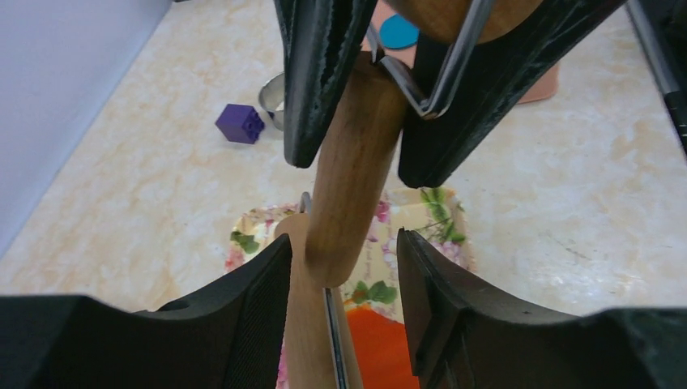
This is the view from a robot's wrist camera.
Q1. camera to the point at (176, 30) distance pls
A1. ~60.8 cm

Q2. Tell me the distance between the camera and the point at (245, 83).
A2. ~47.9 cm

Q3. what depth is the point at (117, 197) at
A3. ~42.2 cm

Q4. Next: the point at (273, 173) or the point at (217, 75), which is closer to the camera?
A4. the point at (273, 173)

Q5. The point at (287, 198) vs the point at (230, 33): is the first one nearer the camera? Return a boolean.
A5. true

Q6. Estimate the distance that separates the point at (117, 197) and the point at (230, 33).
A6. ~30.9 cm

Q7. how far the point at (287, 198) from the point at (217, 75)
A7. ~26.1 cm

